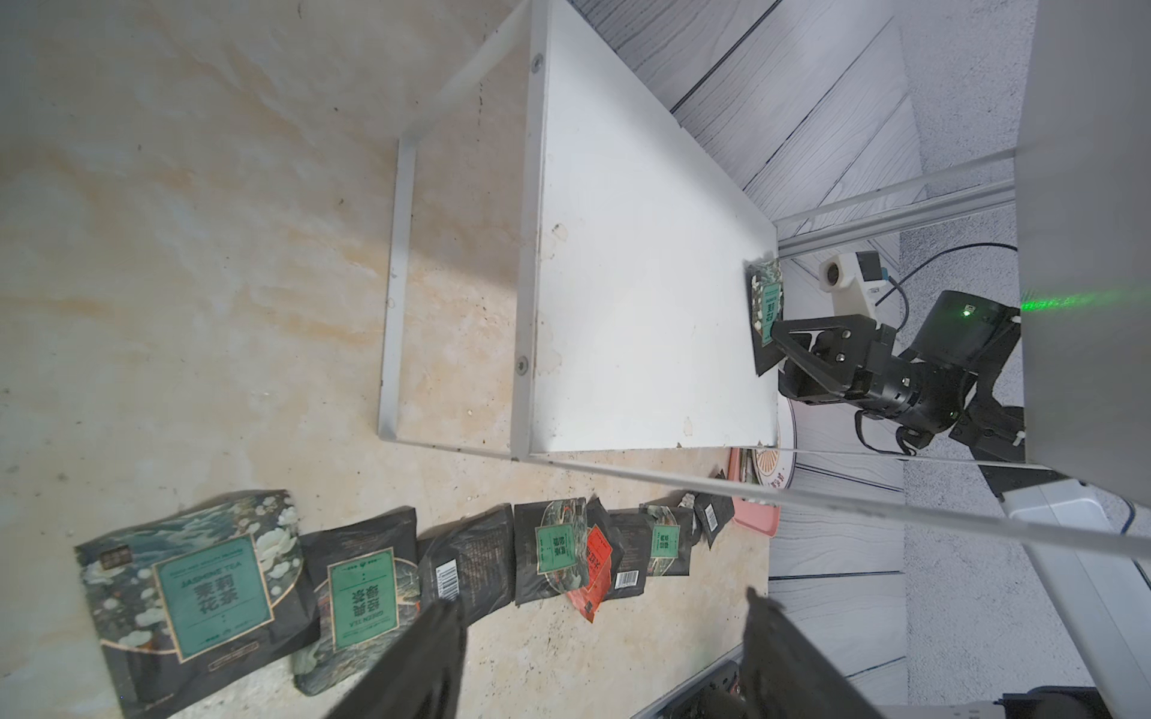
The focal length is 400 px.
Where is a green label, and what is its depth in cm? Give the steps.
Position in the image: (213, 592)
Endpoints: (202, 550), (228, 640)
Span in the image = sqrt((228 - 202)^2 + (640 - 550)^2) = 94 px
Real span: about 4.9 cm
Distance = focal length * real span / span in the image = 400 * 4.9 / 94 = 20.9 cm
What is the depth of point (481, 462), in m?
0.329
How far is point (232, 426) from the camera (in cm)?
21.9
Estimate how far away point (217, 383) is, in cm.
21.5
